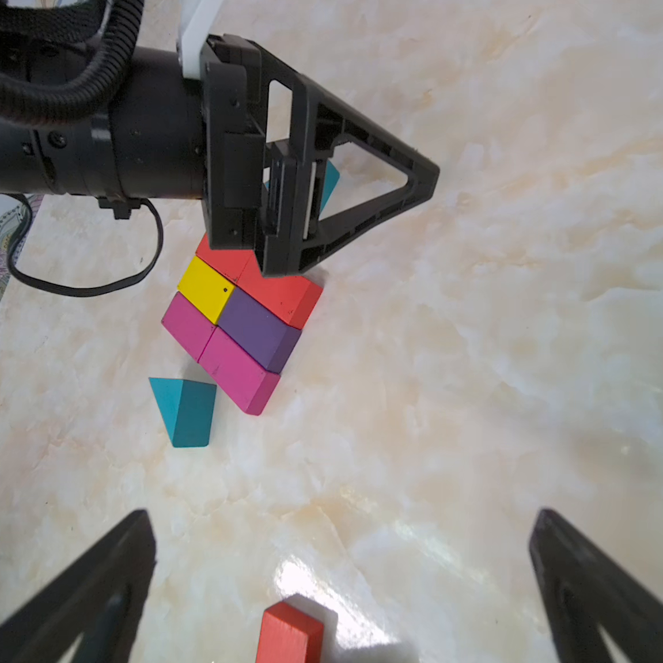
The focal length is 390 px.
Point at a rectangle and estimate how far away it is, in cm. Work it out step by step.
Location: (252, 325)
Endpoints: (244, 349), (270, 311)
Apparent size = √((270 - 244)² + (349 - 311)²) = 46 px
Physical size ≈ 3.0 cm
Depth = focal length · physical size / apparent size = 390 · 3.0 / 46 = 25.4 cm
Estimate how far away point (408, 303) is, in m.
0.22
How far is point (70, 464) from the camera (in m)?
0.35
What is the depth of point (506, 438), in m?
0.18
